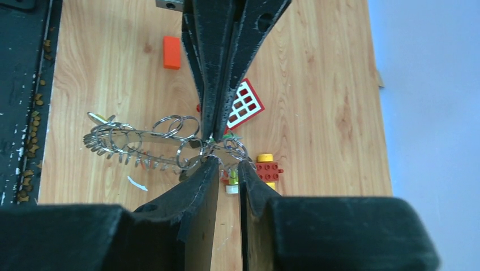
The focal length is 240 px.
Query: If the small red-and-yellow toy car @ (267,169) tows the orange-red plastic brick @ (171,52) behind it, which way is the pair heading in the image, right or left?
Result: Right
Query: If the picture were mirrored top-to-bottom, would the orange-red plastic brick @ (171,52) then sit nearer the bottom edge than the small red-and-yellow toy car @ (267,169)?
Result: Yes
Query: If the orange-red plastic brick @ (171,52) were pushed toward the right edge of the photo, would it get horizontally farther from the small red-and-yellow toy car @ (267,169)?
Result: No
